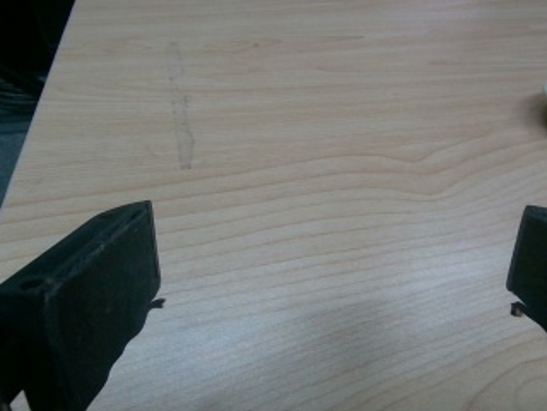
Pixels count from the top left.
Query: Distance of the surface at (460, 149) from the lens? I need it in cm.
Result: 21.0 centimetres
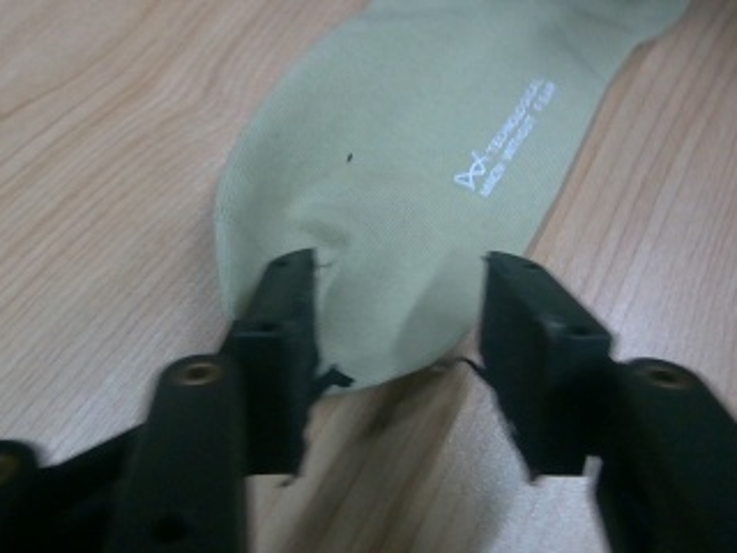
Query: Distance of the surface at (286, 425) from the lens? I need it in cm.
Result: 7.4 centimetres
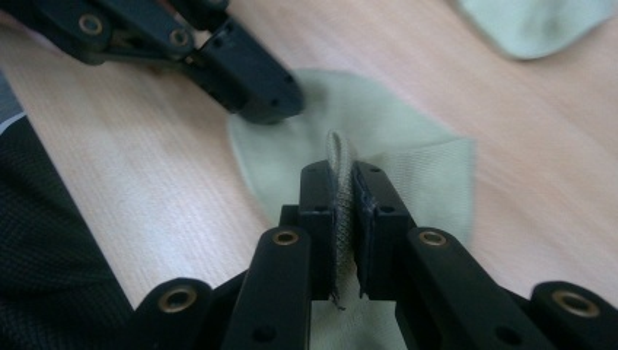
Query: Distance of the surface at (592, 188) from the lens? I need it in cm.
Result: 12.4 centimetres
